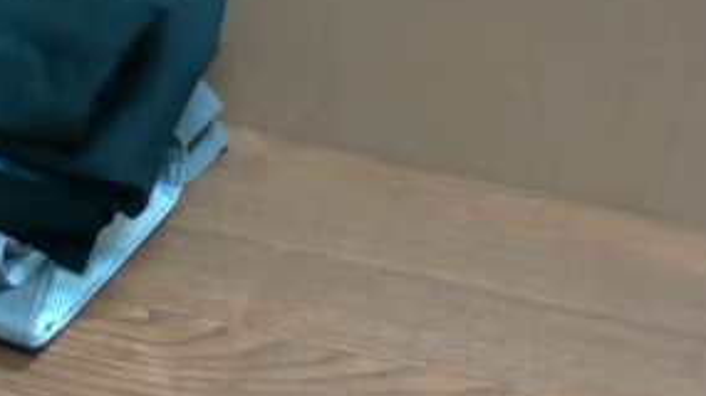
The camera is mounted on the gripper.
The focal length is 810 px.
1. Please identify which of point (21, 313) and point (531, 223) is nearest the camera.
[A] point (21, 313)
[B] point (531, 223)
A
2. If you measured from the camera, would point (28, 70) or point (375, 43) be closer?
[A] point (28, 70)
[B] point (375, 43)
A
3. Can you tell how far point (110, 298) is from the camera?
[A] 39.7 cm
[B] 84.2 cm
A
4. What depth would a depth sensor at the camera report for point (422, 310)?
[A] 80.8 cm
[B] 25.7 cm
[C] 143.3 cm
[D] 45.5 cm
D
5. Compute the norm of the vector from point (422, 310) to point (531, 223).
[A] 28.4 cm
[B] 16.2 cm
[C] 9.3 cm
[D] 5.3 cm
B
6. How far is point (672, 322) from me, looking through this camera?
[A] 168.8 cm
[B] 92.3 cm
[C] 50.4 cm
[D] 27.6 cm
C
7. distance from point (21, 313) to point (110, 298)?
[A] 13.0 cm
[B] 27.1 cm
[C] 6.2 cm
[D] 56.3 cm
C
8. Compute the norm of the vector from point (672, 322) to point (375, 43).
[A] 13.3 cm
[B] 27.0 cm
[C] 6.5 cm
[D] 54.9 cm
B
